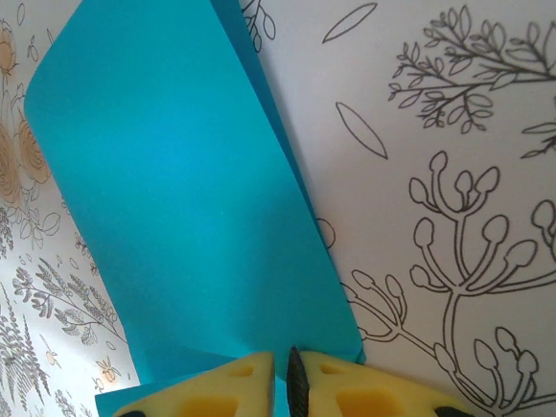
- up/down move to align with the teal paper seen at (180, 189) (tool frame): up by 0.038 metres
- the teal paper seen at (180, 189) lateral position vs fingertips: left by 0.029 metres
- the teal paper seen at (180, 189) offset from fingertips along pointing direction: 0.027 metres
